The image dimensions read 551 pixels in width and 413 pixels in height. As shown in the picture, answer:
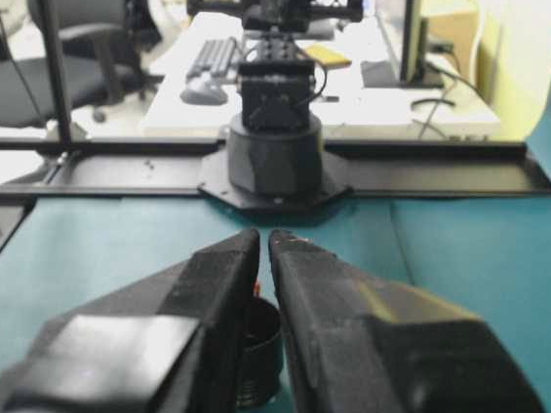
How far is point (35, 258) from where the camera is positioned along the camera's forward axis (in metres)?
0.68

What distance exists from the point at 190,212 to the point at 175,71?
72.5 centimetres

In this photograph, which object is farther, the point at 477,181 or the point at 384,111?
the point at 384,111

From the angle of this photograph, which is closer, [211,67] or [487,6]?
[211,67]

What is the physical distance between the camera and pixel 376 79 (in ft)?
4.36

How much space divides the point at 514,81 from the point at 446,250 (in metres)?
1.44

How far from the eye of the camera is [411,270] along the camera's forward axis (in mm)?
650

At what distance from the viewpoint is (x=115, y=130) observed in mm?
2154

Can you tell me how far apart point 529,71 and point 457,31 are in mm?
401

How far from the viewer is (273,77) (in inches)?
25.78

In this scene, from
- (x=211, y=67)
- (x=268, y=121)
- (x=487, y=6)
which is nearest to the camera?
(x=268, y=121)

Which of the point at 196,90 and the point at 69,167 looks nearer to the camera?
the point at 69,167

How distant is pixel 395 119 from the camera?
1.10 metres

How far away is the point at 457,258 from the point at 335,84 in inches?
27.75

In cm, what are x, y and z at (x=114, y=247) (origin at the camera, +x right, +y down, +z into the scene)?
(-18.2, 4.7, 69.5)

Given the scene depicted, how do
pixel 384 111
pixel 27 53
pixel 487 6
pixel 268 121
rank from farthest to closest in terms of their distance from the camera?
1. pixel 27 53
2. pixel 487 6
3. pixel 384 111
4. pixel 268 121

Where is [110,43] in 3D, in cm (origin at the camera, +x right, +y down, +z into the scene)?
(-53.8, -53.5, 203.5)

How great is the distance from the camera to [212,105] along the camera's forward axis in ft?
3.94

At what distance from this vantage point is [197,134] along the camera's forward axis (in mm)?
1115

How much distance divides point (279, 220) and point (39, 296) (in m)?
0.28

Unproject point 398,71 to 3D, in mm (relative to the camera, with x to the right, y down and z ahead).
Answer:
(252, -277, 1261)

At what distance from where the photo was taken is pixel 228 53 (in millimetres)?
1472

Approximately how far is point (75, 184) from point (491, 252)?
21.55 inches
